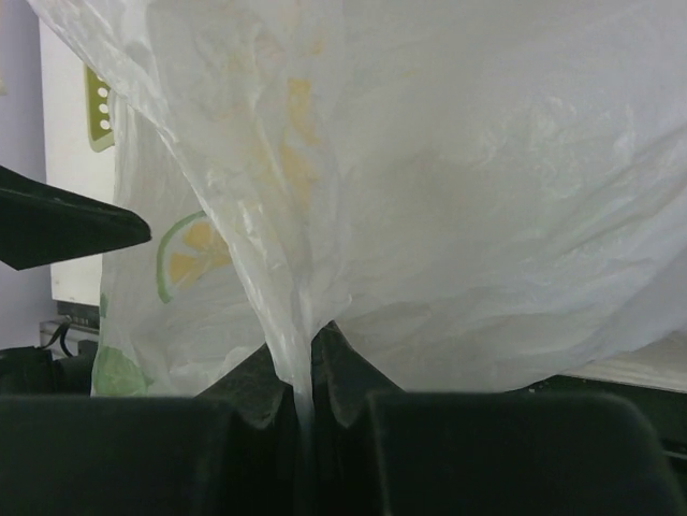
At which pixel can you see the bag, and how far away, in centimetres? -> <466, 161>, 23.2 cm
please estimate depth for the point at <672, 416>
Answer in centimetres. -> 20.4
